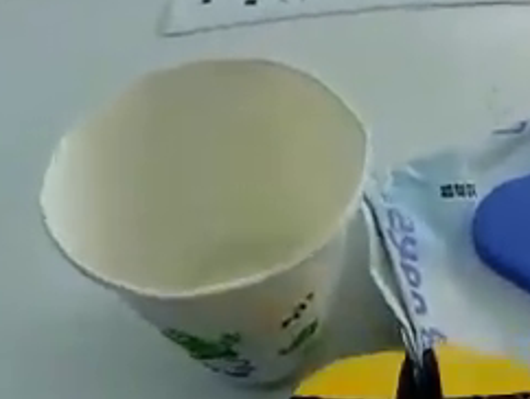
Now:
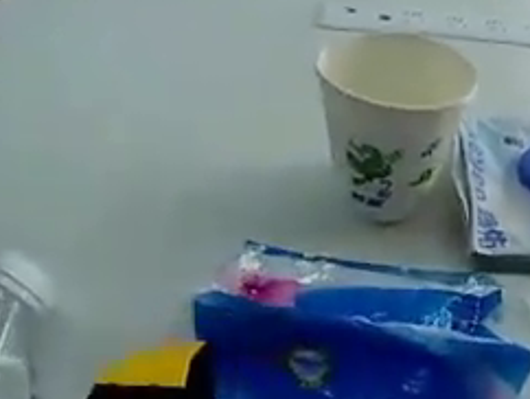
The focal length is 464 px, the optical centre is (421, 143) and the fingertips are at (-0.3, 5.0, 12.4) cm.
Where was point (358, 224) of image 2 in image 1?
[231, 388]
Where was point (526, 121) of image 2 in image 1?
[472, 150]
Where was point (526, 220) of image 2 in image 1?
[501, 332]
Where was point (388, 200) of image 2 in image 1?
[256, 371]
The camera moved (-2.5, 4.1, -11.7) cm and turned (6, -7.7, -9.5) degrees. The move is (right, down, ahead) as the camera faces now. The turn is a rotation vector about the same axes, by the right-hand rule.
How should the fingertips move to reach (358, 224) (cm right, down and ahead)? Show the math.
Match in image 1: (231, 388)
Lens distortion: too large to triangulate
Depth by eye: about 23.9 cm
Right of the camera = (x - centre x) * depth / focal length = (358 - 421) * 23.9 / 464 = -3.2 cm
Down from the camera = (y - centre y) * depth / focal length = (224 - 143) * 23.9 / 464 = 4.2 cm
From the fingertips = (right, down, depth) - fingertips = (-3.2, 4.2, 23.9) - (-0.3, 5.0, 12.4) = (-2.9, -0.8, 11.5) cm
Between the fingers? no
